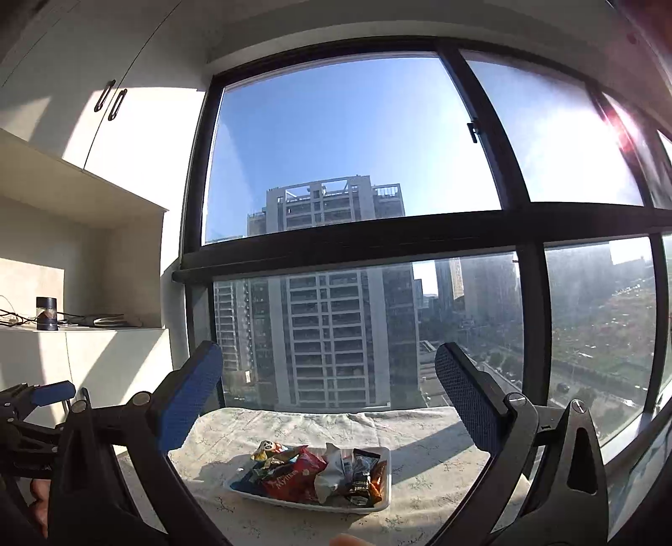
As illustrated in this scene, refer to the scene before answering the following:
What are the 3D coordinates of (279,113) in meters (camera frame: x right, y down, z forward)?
(-0.203, -0.655, 0.930)

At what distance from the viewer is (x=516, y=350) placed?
65.8 centimetres

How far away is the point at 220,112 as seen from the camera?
1.003 m

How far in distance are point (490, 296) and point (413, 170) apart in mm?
482

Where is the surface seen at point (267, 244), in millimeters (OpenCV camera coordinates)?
(-186, -80, 784)

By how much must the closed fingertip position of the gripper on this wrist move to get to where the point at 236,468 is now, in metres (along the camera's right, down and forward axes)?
(-0.190, 0.371, 0.267)

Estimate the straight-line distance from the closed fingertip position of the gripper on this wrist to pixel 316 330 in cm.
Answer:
69.2

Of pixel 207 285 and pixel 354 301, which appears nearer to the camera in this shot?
pixel 354 301

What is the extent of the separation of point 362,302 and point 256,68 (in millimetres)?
1213

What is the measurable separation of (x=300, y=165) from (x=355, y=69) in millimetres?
554

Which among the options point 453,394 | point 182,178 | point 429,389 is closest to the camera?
point 453,394

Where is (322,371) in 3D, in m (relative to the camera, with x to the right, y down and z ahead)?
(-0.016, 0.318, 0.780)

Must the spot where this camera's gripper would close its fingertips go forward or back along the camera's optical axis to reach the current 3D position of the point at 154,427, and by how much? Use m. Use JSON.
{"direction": "back", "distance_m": 0.074}

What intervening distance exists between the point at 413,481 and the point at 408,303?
517 millimetres

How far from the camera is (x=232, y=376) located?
0.838 meters

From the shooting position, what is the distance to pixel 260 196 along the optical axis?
35.34 inches

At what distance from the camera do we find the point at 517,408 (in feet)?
0.191

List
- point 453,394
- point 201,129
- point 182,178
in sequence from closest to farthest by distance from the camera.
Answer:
point 453,394
point 182,178
point 201,129

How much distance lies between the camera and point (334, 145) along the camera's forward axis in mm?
862

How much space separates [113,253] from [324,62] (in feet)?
4.089

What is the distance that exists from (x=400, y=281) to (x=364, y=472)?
559mm

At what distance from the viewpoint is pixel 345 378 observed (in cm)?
76.3

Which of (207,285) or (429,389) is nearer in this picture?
(429,389)

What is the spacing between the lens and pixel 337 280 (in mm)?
812

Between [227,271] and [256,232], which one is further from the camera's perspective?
[256,232]

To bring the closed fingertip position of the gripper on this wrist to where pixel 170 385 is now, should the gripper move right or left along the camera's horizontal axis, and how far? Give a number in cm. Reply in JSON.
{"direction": "left", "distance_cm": 5.5}

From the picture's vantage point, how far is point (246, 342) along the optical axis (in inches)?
33.28
